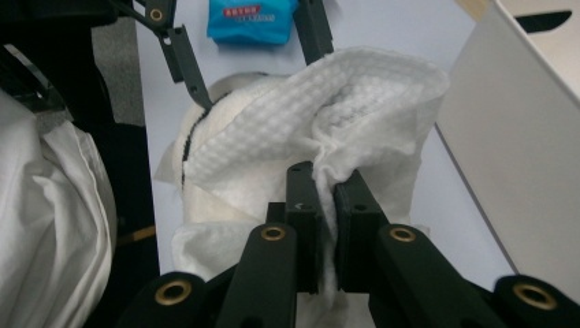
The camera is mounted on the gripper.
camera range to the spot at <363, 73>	0.099 m.
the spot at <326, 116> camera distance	0.107 m.
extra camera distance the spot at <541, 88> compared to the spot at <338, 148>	0.115 m.
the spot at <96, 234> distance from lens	0.337 m.
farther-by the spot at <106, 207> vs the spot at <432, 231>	0.070 m.
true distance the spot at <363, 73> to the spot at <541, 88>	0.194 m.
